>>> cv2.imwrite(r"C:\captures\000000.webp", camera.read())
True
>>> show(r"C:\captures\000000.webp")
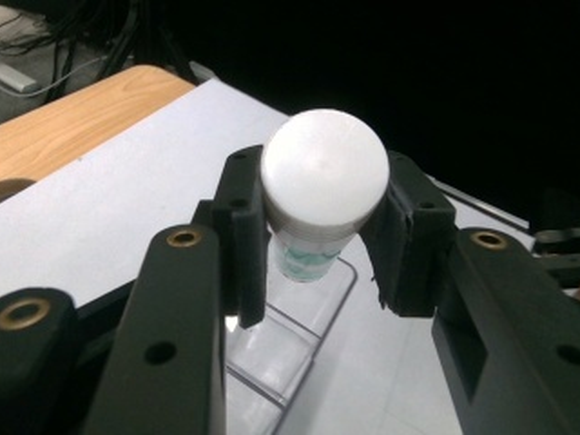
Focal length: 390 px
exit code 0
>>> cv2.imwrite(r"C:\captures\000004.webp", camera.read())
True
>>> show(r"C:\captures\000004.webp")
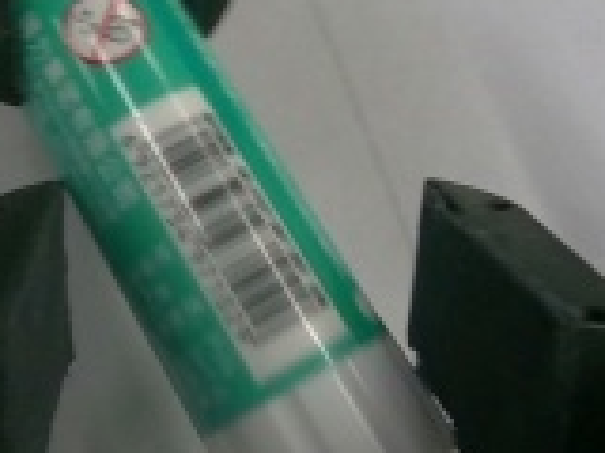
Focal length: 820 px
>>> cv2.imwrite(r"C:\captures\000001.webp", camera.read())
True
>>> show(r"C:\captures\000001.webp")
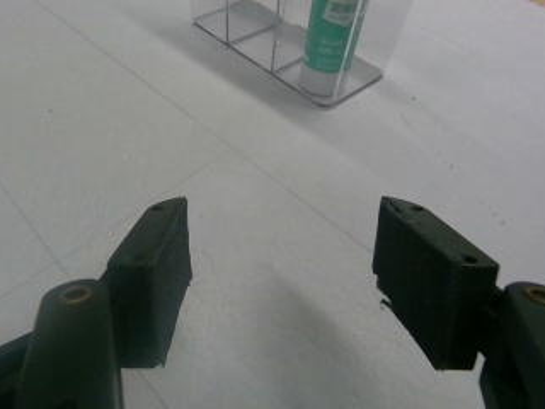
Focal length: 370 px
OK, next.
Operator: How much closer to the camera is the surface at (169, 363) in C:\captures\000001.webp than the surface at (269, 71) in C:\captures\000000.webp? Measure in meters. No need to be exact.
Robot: 0.75 m
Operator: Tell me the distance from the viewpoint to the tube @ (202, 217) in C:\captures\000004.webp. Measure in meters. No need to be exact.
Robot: 0.09 m
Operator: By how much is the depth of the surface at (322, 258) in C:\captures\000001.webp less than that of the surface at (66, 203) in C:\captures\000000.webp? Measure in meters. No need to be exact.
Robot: 0.14 m
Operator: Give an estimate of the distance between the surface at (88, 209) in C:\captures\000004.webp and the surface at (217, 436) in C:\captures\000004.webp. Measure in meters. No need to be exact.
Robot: 0.03 m
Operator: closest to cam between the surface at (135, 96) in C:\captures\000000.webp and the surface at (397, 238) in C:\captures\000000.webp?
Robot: the surface at (397, 238) in C:\captures\000000.webp
